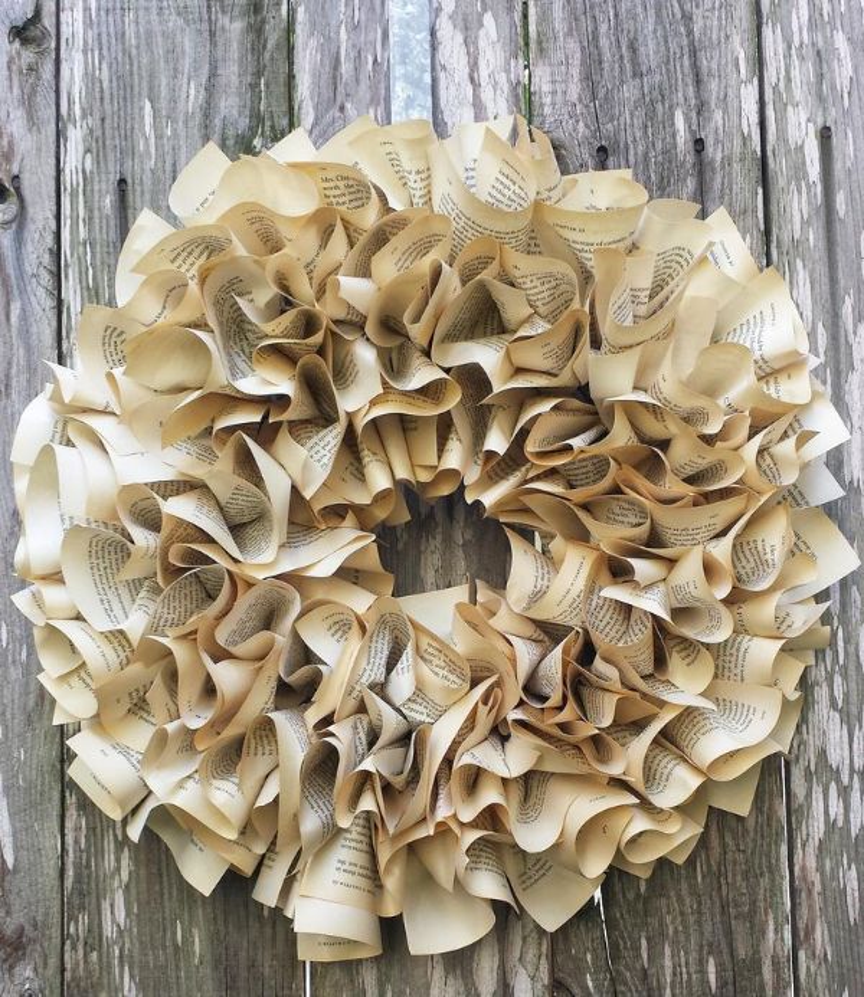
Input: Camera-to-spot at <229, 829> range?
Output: 97.2 cm
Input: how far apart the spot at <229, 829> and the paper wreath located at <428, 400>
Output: 27.6 cm
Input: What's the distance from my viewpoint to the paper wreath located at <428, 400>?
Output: 99.5 cm
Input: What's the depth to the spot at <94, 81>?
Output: 109.4 cm
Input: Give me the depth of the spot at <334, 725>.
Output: 96.3 cm
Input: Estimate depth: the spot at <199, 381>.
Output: 99.9 cm
